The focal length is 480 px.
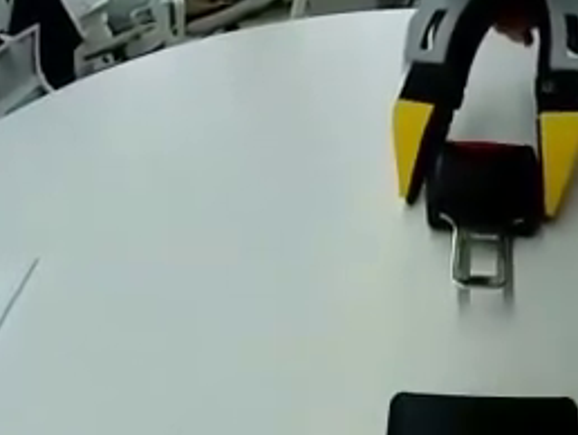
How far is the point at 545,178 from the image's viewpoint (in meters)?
0.19

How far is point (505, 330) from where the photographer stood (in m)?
0.15

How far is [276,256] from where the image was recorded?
218 millimetres

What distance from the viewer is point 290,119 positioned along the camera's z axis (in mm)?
339

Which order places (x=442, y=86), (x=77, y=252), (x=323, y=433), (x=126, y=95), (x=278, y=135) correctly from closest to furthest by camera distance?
(x=323, y=433)
(x=442, y=86)
(x=77, y=252)
(x=278, y=135)
(x=126, y=95)

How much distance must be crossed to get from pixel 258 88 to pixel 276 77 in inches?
0.97

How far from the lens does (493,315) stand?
0.527 feet

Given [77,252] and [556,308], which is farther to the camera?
[77,252]

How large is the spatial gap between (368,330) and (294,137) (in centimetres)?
17.3

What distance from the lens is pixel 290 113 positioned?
13.80 inches

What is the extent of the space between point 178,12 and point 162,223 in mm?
2194

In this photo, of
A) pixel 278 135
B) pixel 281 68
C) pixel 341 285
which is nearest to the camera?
pixel 341 285

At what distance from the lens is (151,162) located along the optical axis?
0.35m

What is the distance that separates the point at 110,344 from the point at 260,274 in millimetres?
77

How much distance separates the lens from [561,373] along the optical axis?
133 millimetres

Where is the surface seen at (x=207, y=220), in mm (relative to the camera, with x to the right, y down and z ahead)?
(-45, 0, 259)

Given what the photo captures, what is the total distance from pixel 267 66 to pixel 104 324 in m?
0.32

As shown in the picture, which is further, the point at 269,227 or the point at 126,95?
the point at 126,95

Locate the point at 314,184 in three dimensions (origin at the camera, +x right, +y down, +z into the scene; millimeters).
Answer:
(13, -17, 260)

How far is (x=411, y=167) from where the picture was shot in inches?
8.88

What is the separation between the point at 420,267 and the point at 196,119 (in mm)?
262

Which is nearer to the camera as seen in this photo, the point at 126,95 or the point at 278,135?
the point at 278,135

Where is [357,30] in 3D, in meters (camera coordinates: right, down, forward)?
(0.060, -0.217, 0.522)
